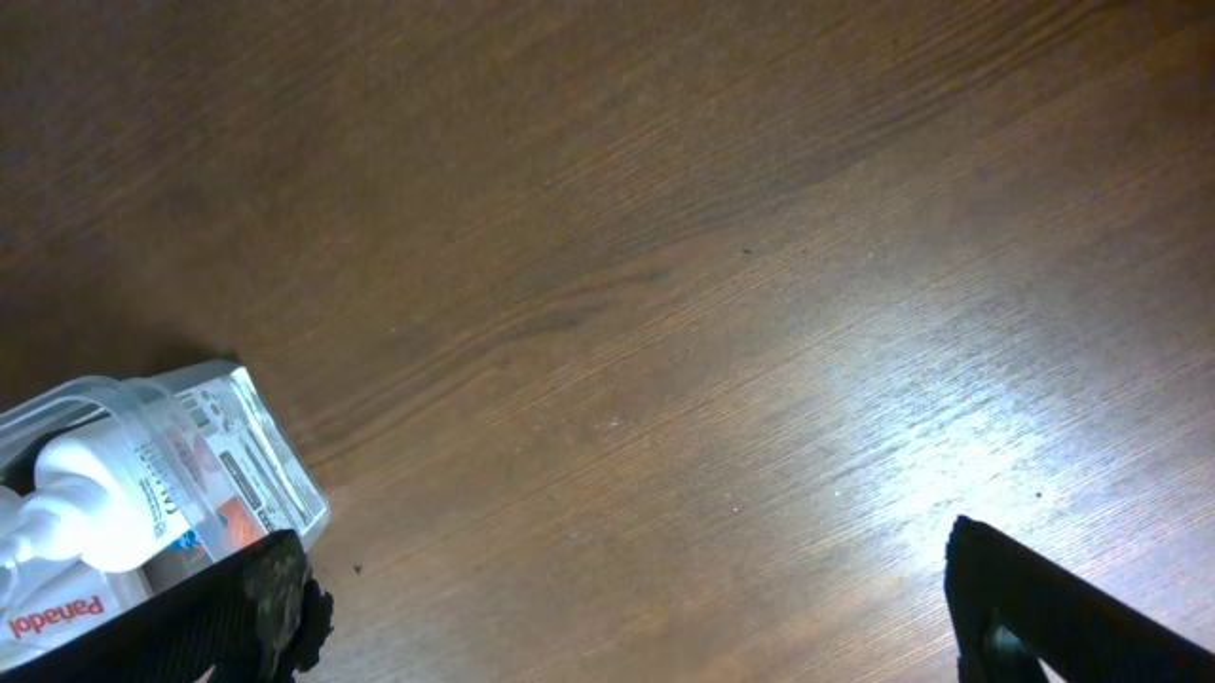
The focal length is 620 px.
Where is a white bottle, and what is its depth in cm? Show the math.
Position in the image: (99, 515)
Edges: (92, 565), (100, 419)
Size in pixels = √((100 − 92)² + (565 − 419)²) = 146 px
Physical size ≈ 6.1 cm
Distance = focal length × physical size / size in pixels = 620 × 6.1 / 146 = 25.9 cm
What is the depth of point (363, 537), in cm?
35.9
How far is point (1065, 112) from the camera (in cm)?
31.4
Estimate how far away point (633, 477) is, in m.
0.352
